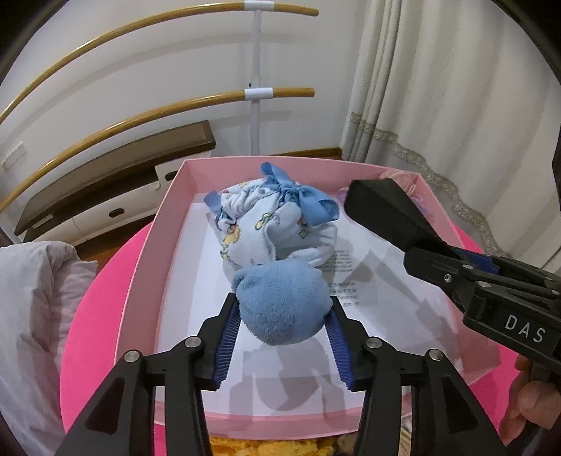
Q: Estimate depth: the surface at <105, 251>. In feet, please.
A: 4.2 feet.
Q: Estimate depth: the surface at <140, 200>. In feet, please.
A: 4.1 feet.
Q: Estimate depth: the surface at <334, 130>. In feet, please.
A: 5.9 feet.
Q: Estimate depth: the surface at <413, 106>. In feet, please.
A: 3.2 feet.
Q: Estimate depth: the surface at <292, 85>. In feet, please.
A: 4.4 feet.
Q: Estimate depth: the surface at <198, 94>. In feet, please.
A: 3.8 feet.
